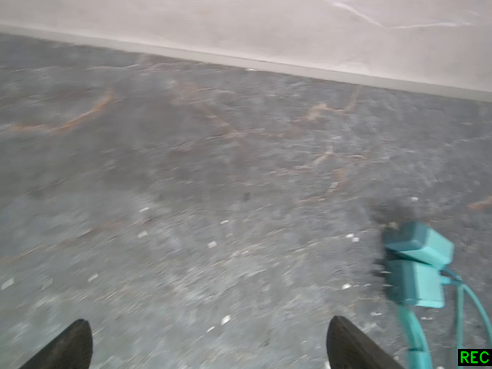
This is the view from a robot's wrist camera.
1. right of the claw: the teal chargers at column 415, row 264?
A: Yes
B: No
A
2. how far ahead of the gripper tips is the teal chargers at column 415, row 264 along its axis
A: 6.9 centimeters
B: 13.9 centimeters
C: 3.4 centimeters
B
